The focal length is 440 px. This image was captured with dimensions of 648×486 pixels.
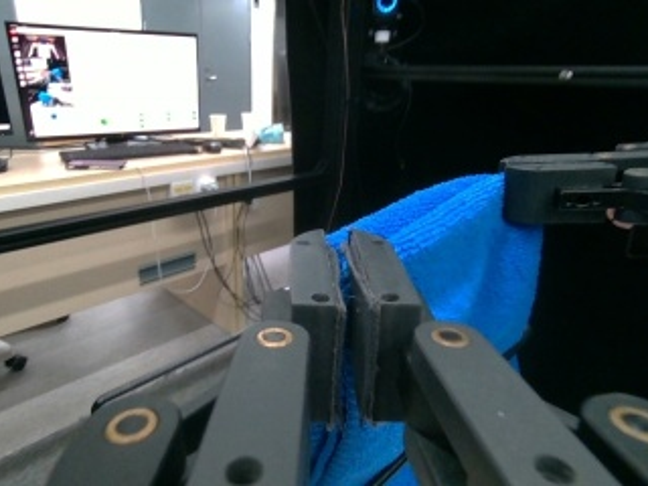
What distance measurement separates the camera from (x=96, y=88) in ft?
4.627

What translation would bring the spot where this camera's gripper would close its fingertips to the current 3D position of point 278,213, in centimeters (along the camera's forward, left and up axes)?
(162.5, 18.6, 12.3)

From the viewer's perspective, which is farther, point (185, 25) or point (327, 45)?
point (185, 25)

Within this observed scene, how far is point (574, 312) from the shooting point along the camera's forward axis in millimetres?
1160

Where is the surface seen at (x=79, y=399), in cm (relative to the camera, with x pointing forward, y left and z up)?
(134.7, 78.6, -50.6)

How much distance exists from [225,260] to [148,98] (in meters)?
0.649

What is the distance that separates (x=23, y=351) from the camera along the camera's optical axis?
5.056ft

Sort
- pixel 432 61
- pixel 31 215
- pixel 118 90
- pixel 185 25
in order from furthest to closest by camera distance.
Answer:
pixel 185 25 > pixel 118 90 > pixel 432 61 > pixel 31 215

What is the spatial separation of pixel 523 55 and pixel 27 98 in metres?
1.437

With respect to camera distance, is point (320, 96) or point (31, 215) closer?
point (31, 215)

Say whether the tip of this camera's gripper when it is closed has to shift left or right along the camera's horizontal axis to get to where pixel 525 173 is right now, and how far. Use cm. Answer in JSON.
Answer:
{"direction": "right", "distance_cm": 8.0}

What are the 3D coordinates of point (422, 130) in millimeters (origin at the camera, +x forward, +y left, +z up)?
(1395, -303, 351)

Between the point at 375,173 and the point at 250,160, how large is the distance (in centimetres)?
44.4

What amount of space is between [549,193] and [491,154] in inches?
45.68

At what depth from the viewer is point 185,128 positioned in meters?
1.659

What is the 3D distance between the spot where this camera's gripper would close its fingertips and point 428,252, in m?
0.051

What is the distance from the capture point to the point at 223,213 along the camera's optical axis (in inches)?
61.00

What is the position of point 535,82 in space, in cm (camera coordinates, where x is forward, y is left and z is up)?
(108.0, -50.1, 38.4)

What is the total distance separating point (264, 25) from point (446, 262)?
5368 millimetres

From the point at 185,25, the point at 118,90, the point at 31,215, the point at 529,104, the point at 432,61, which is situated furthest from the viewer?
the point at 185,25

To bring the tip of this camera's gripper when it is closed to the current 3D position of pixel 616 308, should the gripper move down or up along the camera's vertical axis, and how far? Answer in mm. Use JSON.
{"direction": "down", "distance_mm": 150}

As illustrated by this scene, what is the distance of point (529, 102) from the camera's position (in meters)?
1.154

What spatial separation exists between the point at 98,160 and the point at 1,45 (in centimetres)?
49.3

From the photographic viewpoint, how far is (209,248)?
155.0 cm

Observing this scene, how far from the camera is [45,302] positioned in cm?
119.0

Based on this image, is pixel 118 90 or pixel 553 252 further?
pixel 118 90

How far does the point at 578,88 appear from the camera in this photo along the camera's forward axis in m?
1.070
